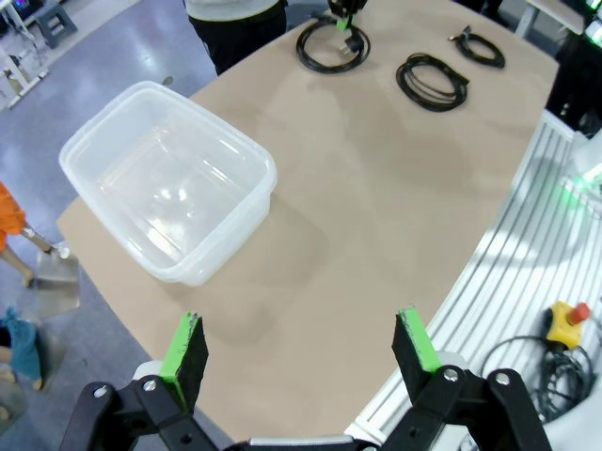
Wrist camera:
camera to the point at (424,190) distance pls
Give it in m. 0.529 meters.
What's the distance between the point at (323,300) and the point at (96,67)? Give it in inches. 107.1 inches.
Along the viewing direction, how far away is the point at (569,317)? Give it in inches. 19.6 inches.
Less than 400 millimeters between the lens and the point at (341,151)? No.
